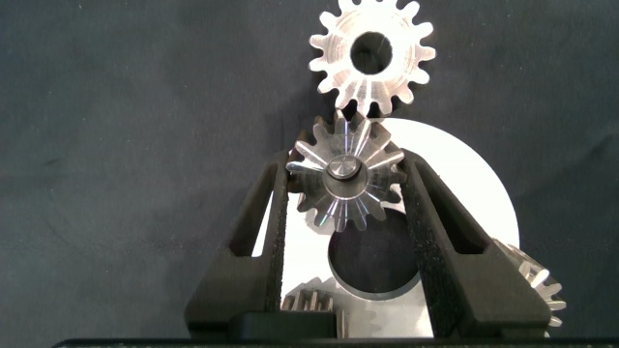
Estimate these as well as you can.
<question>So is the gear at pixel (344, 174) further from the camera than 2 in, would you say? True or false?</question>
<answer>True.</answer>
<question>From this vantage point, how far off is pixel (539, 259)? Use inches.</question>
<answer>~6.2 in.</answer>
<question>is pixel (290, 276) closer than 4 in to the camera
True or false?</question>
<answer>False.</answer>
<question>Checking: how far is pixel (132, 76) from my camera right now? Use inches.</question>
<answer>~6.4 in.</answer>
